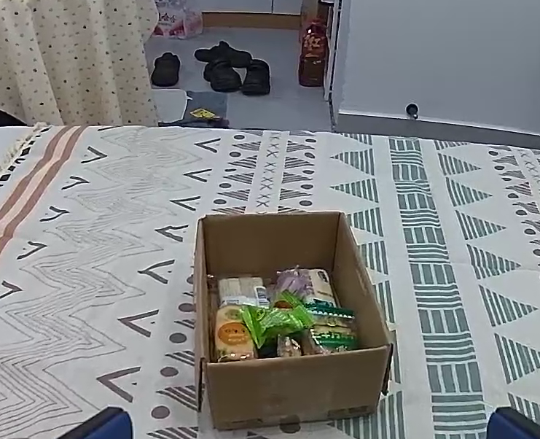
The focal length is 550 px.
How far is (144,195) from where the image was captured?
77.8cm

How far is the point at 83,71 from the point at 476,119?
4.631 feet

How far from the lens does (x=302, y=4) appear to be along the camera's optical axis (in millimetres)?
2563

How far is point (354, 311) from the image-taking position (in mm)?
519

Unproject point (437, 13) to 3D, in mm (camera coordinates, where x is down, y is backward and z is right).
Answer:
(-701, -1663, 543)

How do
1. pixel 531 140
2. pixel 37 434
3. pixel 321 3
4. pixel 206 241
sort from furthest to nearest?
pixel 321 3, pixel 531 140, pixel 206 241, pixel 37 434

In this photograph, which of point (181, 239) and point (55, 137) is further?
point (55, 137)

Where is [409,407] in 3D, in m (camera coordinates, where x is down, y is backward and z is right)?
(0.176, -0.477, 0.131)

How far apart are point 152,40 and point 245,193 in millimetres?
2162

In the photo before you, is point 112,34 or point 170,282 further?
point 112,34

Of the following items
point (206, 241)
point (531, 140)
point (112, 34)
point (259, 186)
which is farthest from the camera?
point (531, 140)

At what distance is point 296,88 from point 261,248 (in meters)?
1.726

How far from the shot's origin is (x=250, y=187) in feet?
2.626

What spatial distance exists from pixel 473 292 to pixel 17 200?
25.75 inches

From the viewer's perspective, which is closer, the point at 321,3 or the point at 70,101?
the point at 70,101

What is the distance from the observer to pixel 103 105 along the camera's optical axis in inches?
42.78

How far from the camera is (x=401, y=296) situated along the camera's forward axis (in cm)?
60.7

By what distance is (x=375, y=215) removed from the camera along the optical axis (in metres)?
0.744

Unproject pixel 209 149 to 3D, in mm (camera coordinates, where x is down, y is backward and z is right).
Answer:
(-117, -890, -100)

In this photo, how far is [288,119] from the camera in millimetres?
1994

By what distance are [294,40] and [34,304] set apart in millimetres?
2377

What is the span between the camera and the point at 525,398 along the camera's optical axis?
47.9 centimetres

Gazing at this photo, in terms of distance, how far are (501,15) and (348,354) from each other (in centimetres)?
163.2
